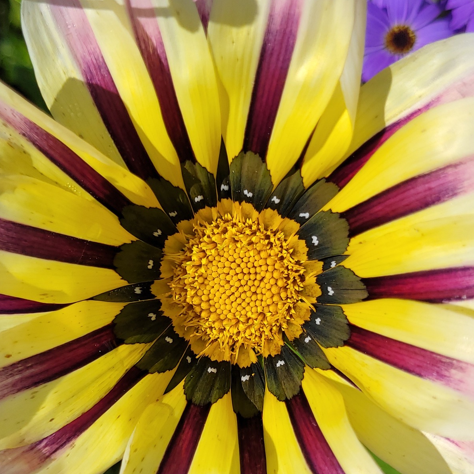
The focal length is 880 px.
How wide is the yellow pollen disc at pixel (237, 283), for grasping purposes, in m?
0.021 meters
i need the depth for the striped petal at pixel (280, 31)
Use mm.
93 millimeters
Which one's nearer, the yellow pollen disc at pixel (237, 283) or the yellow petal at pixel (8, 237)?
the yellow petal
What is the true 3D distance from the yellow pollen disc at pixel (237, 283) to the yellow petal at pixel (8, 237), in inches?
1.3 inches
